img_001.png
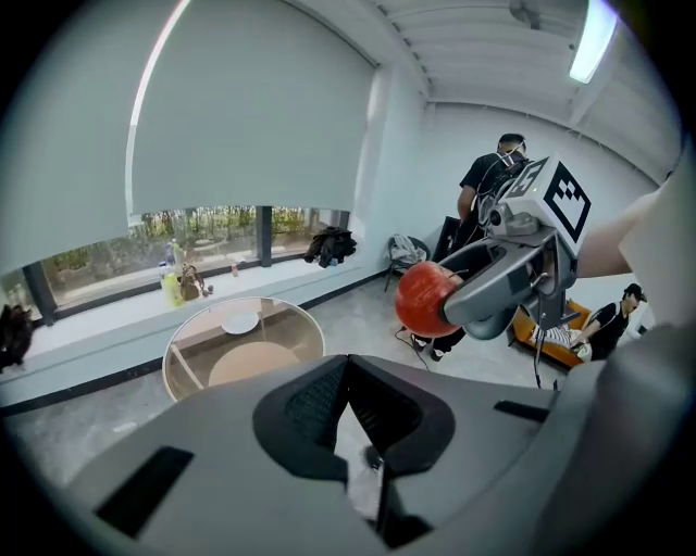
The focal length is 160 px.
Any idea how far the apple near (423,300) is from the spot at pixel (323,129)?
I get 1.72 meters.

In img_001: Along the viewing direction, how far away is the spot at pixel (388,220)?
I'd estimate 2.21 meters.

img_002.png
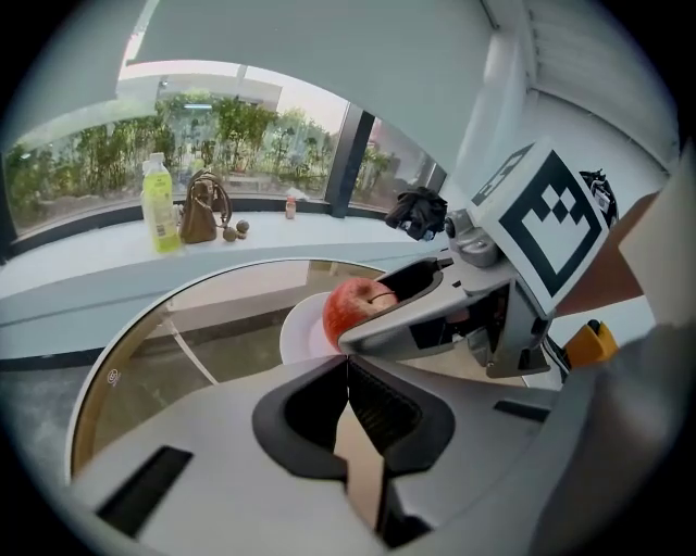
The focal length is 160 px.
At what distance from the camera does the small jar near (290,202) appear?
The small jar near (290,202) sits about 0.65 meters away.

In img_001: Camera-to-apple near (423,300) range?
It's about 0.13 meters away.

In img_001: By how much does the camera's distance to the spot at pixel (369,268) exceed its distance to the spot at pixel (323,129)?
I'd say 1.16 meters.

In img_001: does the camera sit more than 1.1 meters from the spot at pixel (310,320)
no

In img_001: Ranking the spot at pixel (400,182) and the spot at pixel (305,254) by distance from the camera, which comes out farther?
The spot at pixel (400,182) lies farther out.

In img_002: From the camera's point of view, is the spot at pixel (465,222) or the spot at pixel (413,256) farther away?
The more distant is the spot at pixel (413,256).

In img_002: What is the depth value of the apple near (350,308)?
0.14 meters or so.

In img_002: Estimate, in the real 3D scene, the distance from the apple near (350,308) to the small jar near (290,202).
Close to 0.66 meters.

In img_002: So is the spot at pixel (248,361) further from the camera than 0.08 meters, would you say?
yes

